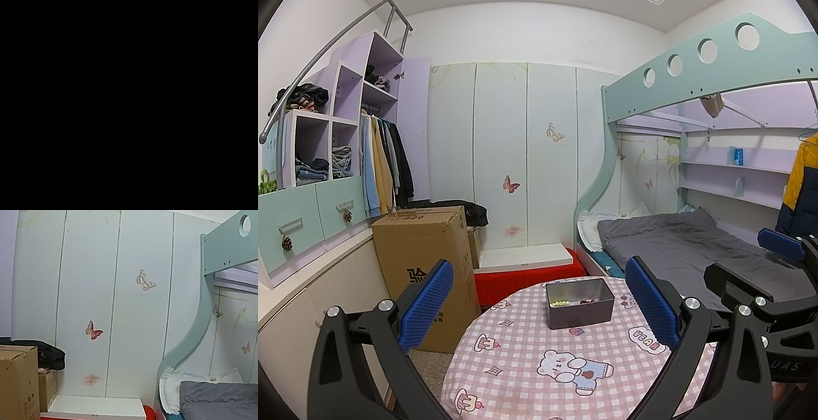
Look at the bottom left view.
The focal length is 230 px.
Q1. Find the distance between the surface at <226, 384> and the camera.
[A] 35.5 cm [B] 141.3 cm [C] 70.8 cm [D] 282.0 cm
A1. [B]

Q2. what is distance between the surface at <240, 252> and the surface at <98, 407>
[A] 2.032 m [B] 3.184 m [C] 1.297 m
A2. [C]

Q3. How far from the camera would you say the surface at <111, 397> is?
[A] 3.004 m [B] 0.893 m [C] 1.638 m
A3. [C]

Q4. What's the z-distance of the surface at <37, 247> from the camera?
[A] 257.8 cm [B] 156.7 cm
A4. [B]

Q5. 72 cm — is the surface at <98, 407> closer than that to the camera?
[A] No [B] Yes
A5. [A]

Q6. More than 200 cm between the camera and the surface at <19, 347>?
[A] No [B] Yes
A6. [A]

